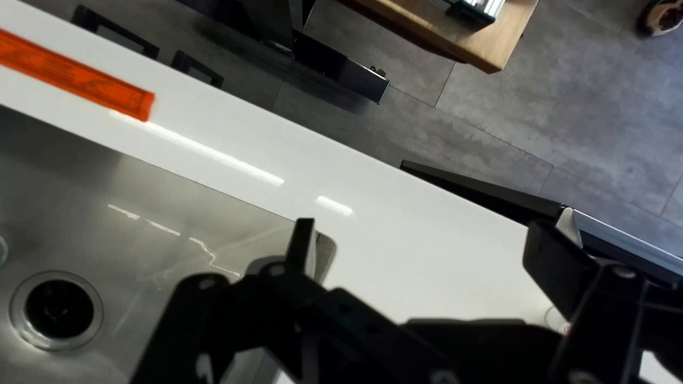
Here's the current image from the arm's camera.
Of the point at (228, 48) and the point at (462, 307), which is a longer way from the camera?
1: the point at (228, 48) 2: the point at (462, 307)
Answer:
1: the point at (228, 48)
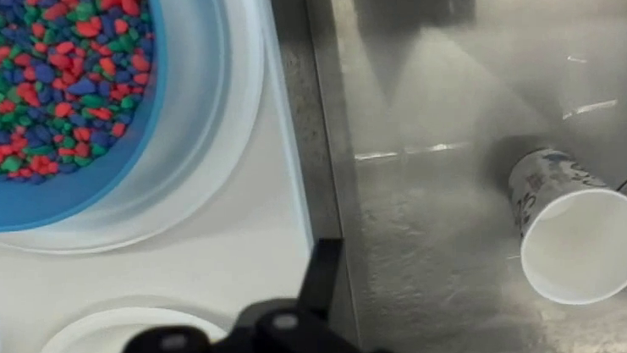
Of the point at (470, 54) and the point at (6, 260), which is a longer way from the camera?
1: the point at (6, 260) 2: the point at (470, 54)
Answer:
2: the point at (470, 54)
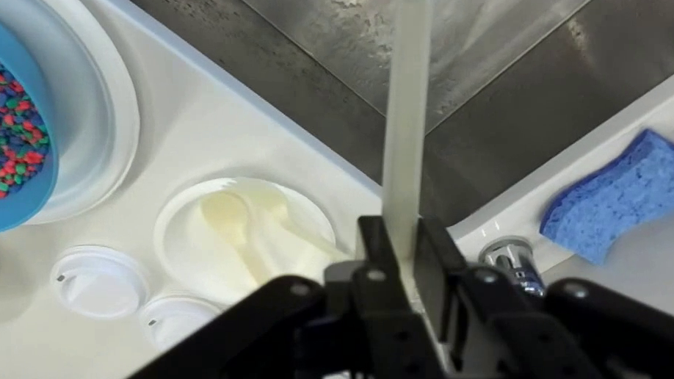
Of the point at (299, 134) and the point at (348, 247), which is a longer way from the camera?
1: the point at (348, 247) 2: the point at (299, 134)
Answer:
1: the point at (348, 247)
